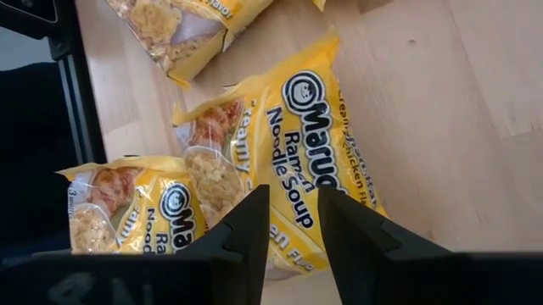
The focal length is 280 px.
Tell me the distance from the viewpoint to the spot at x=348, y=38. Use cm. Round it. Leave out the unit. 18
need distance the spot at x=358, y=63 to the spot at x=383, y=205
Use cm. Round it. Leave out the unit. 9
Is the spot at x=383, y=205 at less than 9.2 centimeters from the camera? Return a boolean. False
Relative to the camera, is the spot at x=117, y=175 nearer than the spot at x=409, y=237? Return a boolean. False
quick q: the spot at x=288, y=110 under 10 centimeters from the cam? Return a boolean. False
closer to camera: the spot at x=358, y=63 or the spot at x=243, y=168? spot at x=243, y=168
